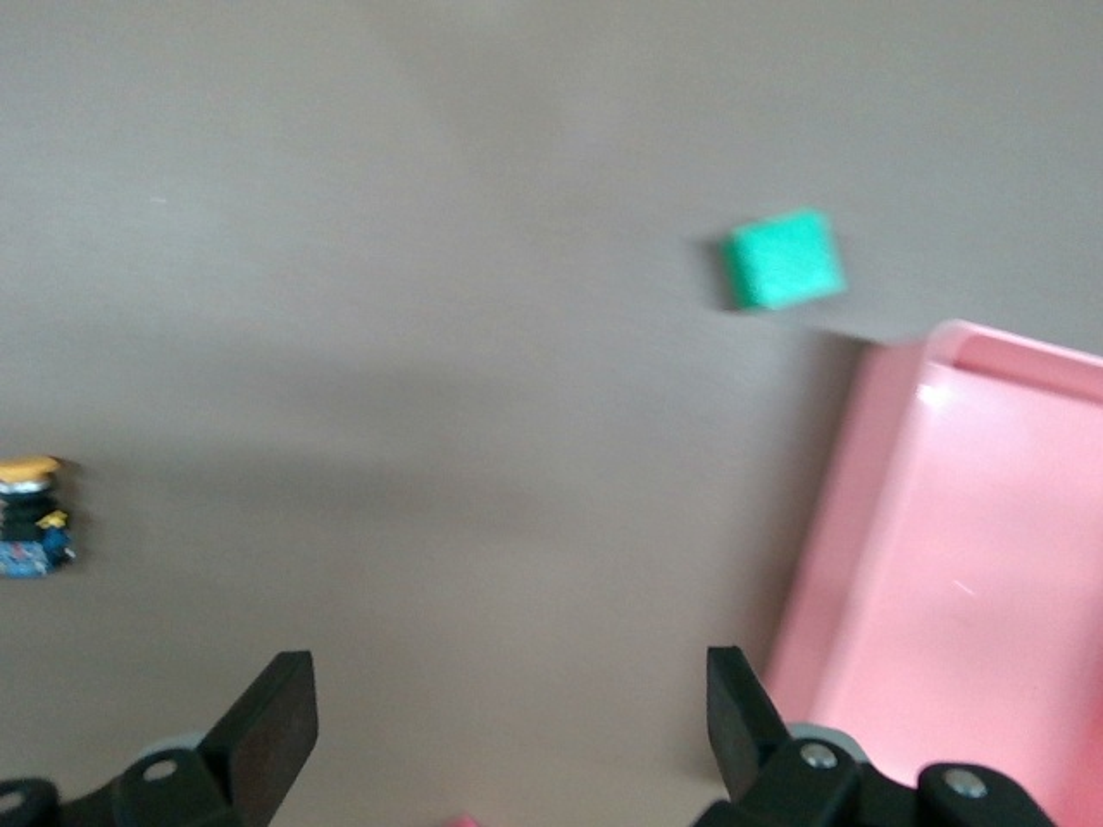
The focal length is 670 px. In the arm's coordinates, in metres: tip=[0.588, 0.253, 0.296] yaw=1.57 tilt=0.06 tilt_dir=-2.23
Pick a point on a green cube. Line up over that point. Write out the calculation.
Green cube: pixel (785, 259)
Going straight down, the gripper lands at: (555, 467)
Offset right in the image ~ 0.140 m
Offset up in the image ~ 0.131 m
Image right, in the arm's axes = (cos(yaw), sin(yaw)) = (cos(1.57), sin(1.57)) = (0.001, 1.000)
Image up, in the arm's axes = (-sin(yaw), cos(yaw)) = (-1.000, 0.001)
Move = offset right * image right + offset up * image up = 0.140 * (0.001, 1.000) + 0.131 * (-1.000, 0.001) = (-0.131, 0.140) m
Target = tip + move = (0.588, 0.253) + (-0.131, 0.140) = (0.457, 0.393) m
Length of the move = sqrt((-0.131)**2 + 0.140**2) = 0.192 m
Lined up before the move (within 0.02 m)? 0.192 >= 0.02, so no
